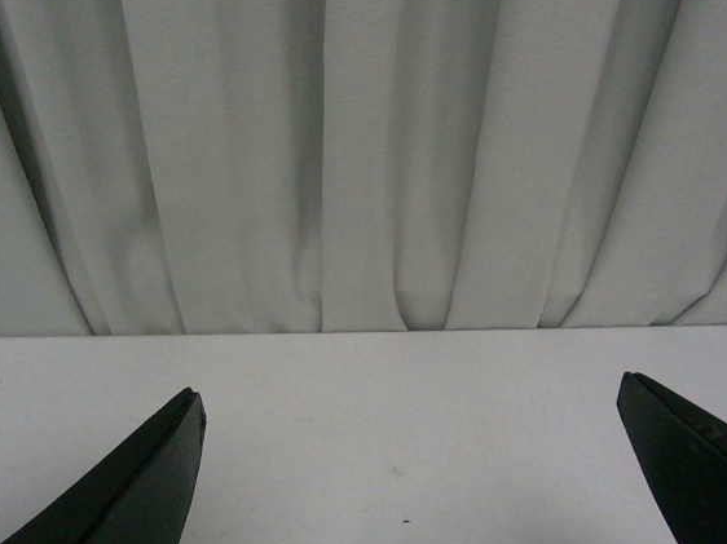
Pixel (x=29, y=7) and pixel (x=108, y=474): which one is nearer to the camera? Pixel (x=108, y=474) is closer to the camera.
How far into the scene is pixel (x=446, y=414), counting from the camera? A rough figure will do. It's roughly 444 millimetres from the lens.
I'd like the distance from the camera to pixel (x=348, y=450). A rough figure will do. Roughly 408 millimetres from the viewpoint.
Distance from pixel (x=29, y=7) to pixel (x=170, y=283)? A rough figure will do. Estimated: 248 millimetres.
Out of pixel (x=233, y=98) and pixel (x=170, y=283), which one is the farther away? Pixel (x=170, y=283) is deeper.
